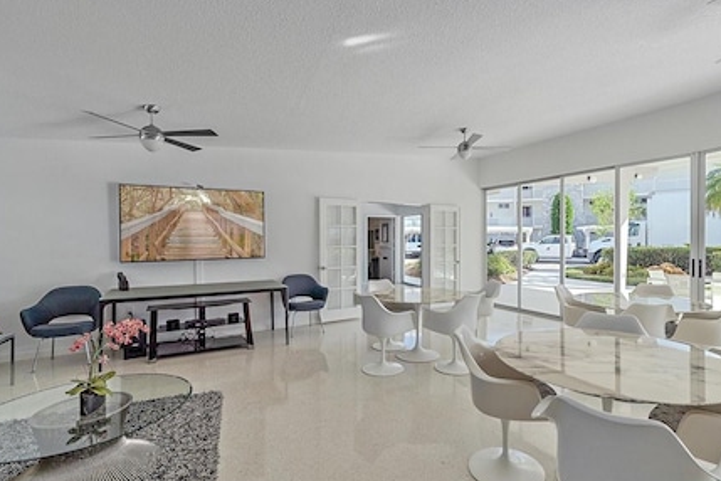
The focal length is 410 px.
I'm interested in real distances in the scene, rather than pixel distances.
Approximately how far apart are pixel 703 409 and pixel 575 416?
1.03m

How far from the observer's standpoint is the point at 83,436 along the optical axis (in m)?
2.48

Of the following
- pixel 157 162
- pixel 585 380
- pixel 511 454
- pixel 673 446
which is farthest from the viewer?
pixel 157 162

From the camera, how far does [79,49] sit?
10.0 ft

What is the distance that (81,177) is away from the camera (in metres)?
5.55

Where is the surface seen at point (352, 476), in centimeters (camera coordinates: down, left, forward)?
(136, 2, 240)

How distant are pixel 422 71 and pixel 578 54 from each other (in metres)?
1.21

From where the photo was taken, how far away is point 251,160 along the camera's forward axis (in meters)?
6.26

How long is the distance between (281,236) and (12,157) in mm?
3183

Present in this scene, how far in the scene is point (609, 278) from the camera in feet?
18.0

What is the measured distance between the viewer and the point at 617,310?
3608 mm

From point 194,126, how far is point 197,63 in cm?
192

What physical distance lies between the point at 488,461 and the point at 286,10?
115 inches

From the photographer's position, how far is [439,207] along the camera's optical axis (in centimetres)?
730

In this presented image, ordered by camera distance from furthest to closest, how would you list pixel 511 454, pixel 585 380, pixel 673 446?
pixel 511 454, pixel 585 380, pixel 673 446

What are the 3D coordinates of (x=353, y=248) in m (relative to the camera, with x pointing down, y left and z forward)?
(0.12, 0.04, 6.85)

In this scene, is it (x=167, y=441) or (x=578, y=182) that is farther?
(x=578, y=182)

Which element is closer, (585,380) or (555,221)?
(585,380)

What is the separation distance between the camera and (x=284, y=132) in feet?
17.3

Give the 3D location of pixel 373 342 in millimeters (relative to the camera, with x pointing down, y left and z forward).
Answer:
(1299, -224, 5302)

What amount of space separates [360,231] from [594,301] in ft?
12.6

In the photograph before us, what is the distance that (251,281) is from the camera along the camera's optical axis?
6.09 metres

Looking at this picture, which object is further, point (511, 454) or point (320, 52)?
point (320, 52)
